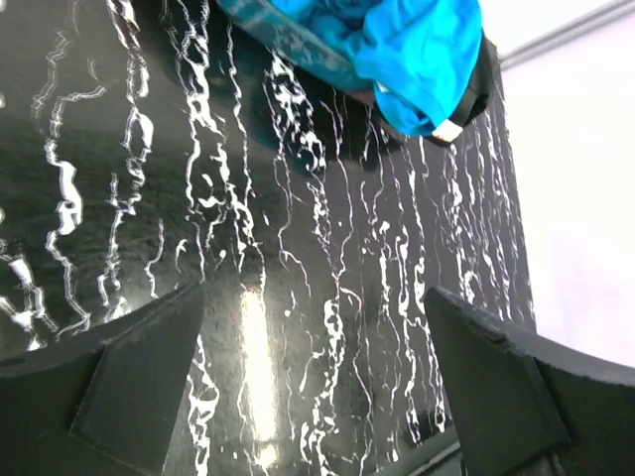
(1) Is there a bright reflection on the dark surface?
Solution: Yes, a bright streak of light is reflected on it.
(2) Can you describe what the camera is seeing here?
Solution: The view looks down at a glossy black surface with wavy white veins, like marble. At the top is a container with bright blue, fabric-like material in it, and a plain pale area fills the right side. Two dark gripper fingers reach in from the bottom corners.
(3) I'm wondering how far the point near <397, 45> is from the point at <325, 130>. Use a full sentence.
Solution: A straight line from the point at <325, 130> to the point near <397, 45> would be 0.131 metres long.
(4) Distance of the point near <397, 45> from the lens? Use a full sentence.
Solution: The range from the camera to the point near <397, 45> is 0.352 metres.
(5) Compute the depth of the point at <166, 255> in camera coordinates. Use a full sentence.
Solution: Seen from the camera, the point at <166, 255> lies at a depth of 0.315 metres.
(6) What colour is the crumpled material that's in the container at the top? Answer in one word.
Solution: Blue
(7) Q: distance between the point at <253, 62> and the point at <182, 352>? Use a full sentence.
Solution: The real-world distance between the point at <253, 62> and the point at <182, 352> is approximately 0.351 metres.
